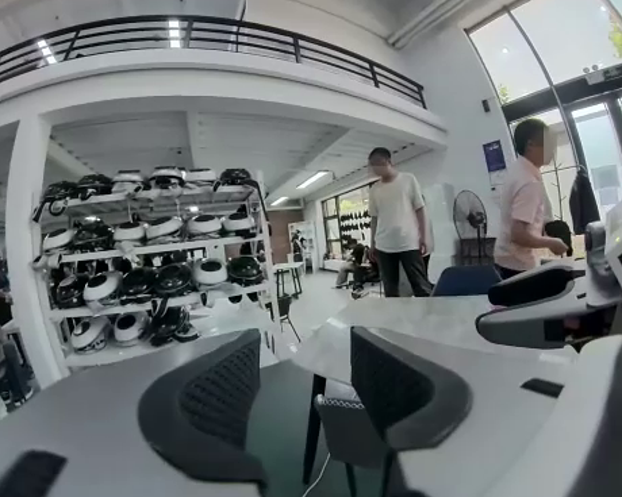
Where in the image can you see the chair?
(346, 420)

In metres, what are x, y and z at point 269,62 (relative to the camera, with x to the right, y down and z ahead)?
(-0.392, -1.790, 1.493)

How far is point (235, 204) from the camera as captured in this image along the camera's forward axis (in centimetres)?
227.4

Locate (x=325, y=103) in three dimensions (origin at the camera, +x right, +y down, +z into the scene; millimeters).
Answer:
(163, -1561, 1882)

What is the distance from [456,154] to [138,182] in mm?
4524

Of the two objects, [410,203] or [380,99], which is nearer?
[410,203]

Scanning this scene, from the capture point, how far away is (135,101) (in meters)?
1.128

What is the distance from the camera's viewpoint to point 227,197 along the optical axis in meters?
1.967

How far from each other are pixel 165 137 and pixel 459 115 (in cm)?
479.4

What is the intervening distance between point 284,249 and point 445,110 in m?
5.689

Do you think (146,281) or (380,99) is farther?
(380,99)

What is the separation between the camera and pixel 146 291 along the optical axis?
141.2 cm

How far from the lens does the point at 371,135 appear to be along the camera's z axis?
3.202 m

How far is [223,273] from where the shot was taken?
171.7 centimetres

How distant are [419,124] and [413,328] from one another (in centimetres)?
330.5

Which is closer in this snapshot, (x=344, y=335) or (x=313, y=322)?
(x=344, y=335)

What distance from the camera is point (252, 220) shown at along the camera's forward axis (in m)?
1.812

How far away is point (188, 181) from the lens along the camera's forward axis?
145.3 cm
